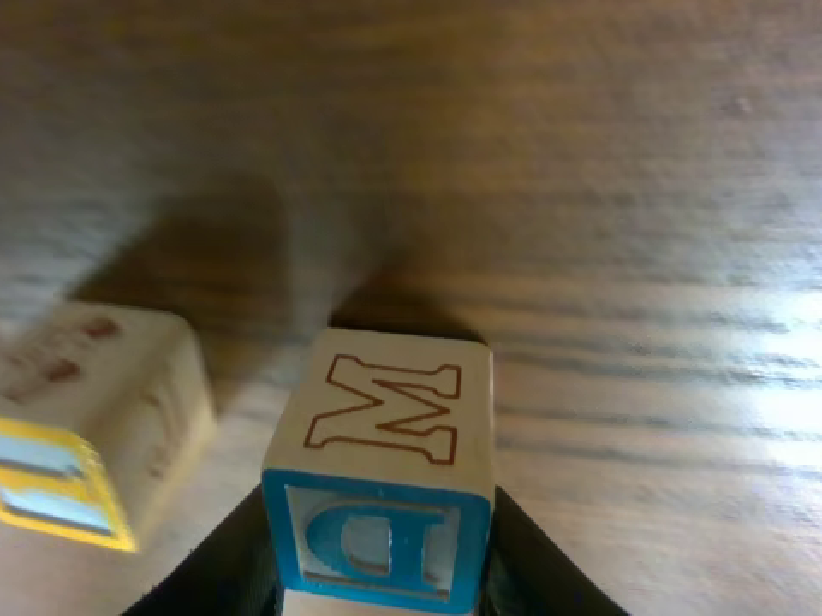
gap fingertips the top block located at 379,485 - 0.026 m
